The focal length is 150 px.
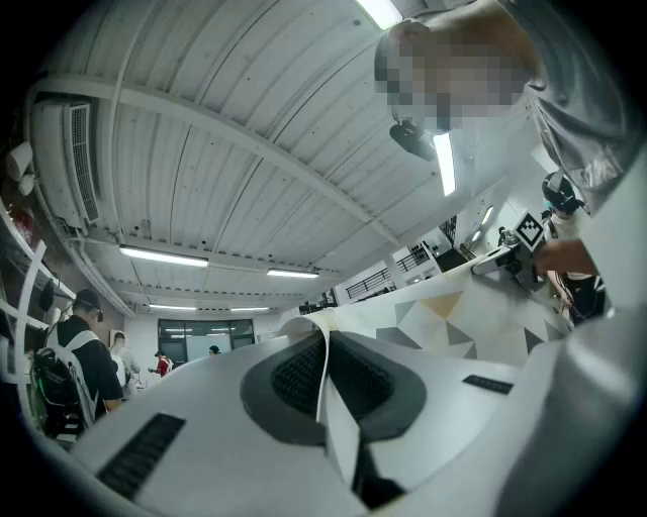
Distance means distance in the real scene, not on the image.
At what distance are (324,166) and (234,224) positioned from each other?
1.431m

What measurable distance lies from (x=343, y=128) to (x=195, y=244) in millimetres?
2550

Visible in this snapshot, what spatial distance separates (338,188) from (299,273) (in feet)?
5.870

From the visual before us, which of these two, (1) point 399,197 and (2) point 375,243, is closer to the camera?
(1) point 399,197

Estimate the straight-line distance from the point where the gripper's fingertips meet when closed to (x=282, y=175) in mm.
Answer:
1816

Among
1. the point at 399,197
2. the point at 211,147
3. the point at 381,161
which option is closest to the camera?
the point at 211,147

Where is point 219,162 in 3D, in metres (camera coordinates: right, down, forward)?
(-1.048, -0.949, 1.171)

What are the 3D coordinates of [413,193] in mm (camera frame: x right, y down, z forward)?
(1551, -1160, 2380)

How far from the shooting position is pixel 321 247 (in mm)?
3129

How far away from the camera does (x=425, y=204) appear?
2.760 metres

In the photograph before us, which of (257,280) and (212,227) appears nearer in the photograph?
(212,227)

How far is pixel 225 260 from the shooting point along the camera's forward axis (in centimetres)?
232.0

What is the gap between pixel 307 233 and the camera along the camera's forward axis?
2.601 metres

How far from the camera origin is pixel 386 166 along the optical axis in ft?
5.817

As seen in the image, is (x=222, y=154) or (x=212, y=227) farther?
(x=212, y=227)

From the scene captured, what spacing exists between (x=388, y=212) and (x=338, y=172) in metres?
1.424

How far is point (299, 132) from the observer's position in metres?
1.192

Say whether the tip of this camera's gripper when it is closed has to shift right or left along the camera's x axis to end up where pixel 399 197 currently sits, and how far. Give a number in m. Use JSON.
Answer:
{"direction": "right", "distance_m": 1.261}

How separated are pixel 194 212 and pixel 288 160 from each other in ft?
4.479

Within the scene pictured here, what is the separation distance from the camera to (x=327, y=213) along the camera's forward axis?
7.571ft

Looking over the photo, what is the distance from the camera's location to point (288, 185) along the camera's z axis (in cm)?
168.6

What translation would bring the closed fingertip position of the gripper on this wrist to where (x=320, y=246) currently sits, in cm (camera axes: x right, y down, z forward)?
(-12.4, -28.9, 299.1)

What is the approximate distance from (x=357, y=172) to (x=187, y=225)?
2362 mm

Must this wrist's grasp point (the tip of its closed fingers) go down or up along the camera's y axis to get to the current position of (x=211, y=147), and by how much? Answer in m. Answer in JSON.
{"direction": "up", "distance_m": 1.077}

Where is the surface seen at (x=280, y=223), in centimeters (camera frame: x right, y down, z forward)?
(-69.0, -52.2, 220.1)

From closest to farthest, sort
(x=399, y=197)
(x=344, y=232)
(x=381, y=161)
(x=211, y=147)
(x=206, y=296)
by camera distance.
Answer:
(x=211, y=147), (x=381, y=161), (x=399, y=197), (x=344, y=232), (x=206, y=296)

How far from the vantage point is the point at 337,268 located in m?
4.331
